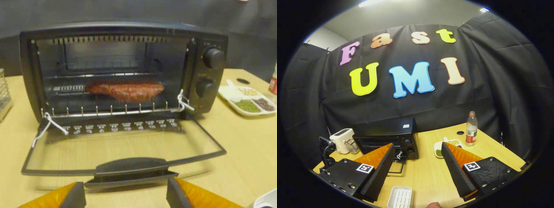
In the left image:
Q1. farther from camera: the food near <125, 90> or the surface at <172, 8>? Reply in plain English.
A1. When the food near <125, 90> and the surface at <172, 8> are compared by camera distance, the farther is the surface at <172, 8>.

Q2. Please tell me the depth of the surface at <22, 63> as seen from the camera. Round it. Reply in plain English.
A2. The surface at <22, 63> sits 24 cm from the camera.

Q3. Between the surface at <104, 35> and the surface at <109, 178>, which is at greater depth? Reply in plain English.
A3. Given the surface at <104, 35> and the surface at <109, 178>, the farther one from the lens is the surface at <104, 35>.

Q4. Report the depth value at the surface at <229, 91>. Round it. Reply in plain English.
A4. The surface at <229, 91> has a depth from the camera of 49 cm.

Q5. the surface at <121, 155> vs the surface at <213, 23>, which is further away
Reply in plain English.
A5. Between the surface at <213, 23> and the surface at <121, 155>, the one that lies farther from the camera is the surface at <213, 23>.

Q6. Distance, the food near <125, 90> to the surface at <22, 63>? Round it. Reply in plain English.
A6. The 3D distance between the food near <125, 90> and the surface at <22, 63> comes to 18 cm.

